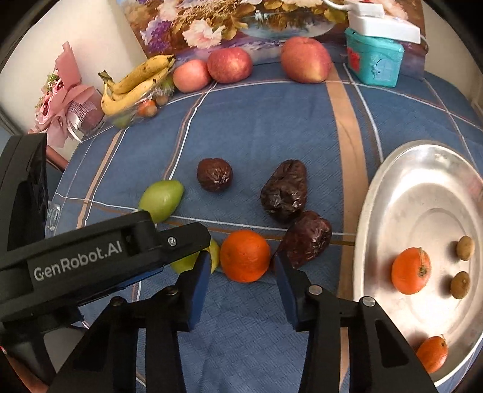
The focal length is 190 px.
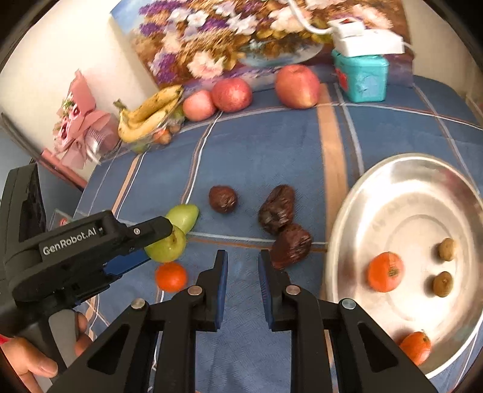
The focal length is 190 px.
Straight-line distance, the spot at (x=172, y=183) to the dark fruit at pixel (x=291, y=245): 22.5 cm.
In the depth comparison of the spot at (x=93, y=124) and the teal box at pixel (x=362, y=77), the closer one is the teal box at pixel (x=362, y=77).
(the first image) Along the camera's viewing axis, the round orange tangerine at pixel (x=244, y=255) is 12.2 cm out.
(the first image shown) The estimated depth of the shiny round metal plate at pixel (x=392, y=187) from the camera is 11.6 cm.
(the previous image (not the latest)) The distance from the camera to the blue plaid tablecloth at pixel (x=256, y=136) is 19.1 cm.
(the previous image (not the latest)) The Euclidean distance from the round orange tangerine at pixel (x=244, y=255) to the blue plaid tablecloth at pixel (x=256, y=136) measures 13.1 cm.
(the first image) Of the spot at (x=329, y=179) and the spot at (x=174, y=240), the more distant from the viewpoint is the spot at (x=329, y=179).
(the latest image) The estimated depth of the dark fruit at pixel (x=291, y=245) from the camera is 15.5 cm.
